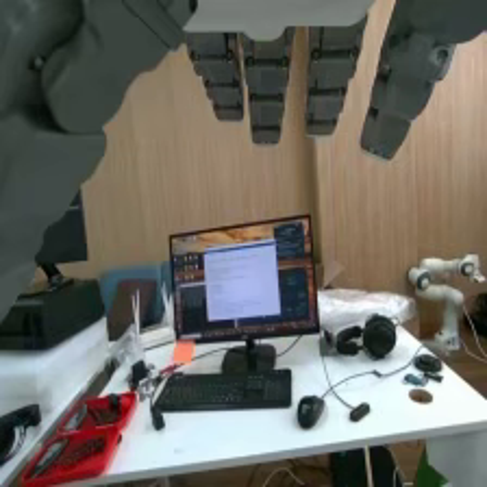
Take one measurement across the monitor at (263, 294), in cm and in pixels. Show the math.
Physical size ≈ 52.3 cm
Endpoints: (175, 301), (316, 290)
Size in pixels = √((316 - 175)² + (301 - 290)²) = 141 px
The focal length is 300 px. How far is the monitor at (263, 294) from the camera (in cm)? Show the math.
Distance = focal length × physical size / size in pixels = 300 × 52.3 / 141 = 111.3 cm
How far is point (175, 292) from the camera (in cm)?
113.1
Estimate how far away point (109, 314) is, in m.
2.258
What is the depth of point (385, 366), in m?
0.975
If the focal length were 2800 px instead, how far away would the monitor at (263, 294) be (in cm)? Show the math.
Distance = focal length × physical size / size in pixels = 2800 × 52.3 / 141 = 1038.6 cm
